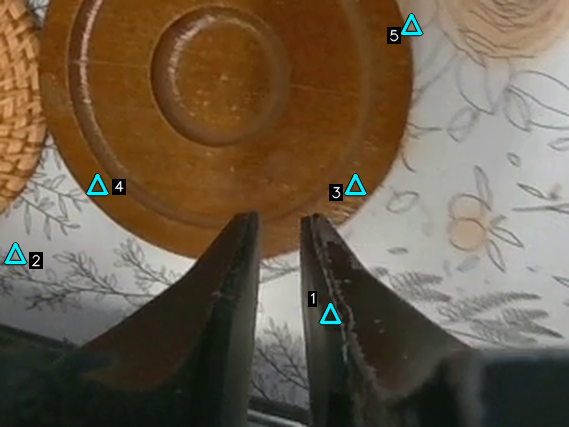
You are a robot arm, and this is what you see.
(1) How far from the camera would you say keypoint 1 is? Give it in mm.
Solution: 92 mm
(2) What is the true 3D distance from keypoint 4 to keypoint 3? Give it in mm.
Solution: 78 mm
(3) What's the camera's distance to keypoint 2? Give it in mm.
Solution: 241 mm
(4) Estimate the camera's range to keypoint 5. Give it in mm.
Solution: 198 mm
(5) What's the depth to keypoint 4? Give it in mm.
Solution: 217 mm
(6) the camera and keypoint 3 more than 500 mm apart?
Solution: no
